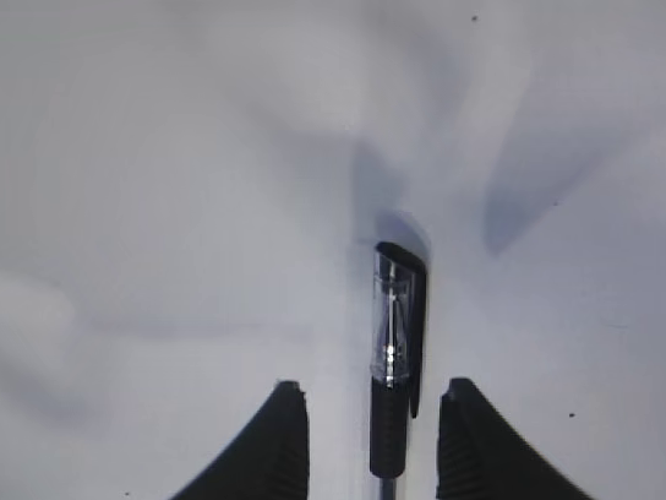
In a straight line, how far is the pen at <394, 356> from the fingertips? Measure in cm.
3.3 centimeters
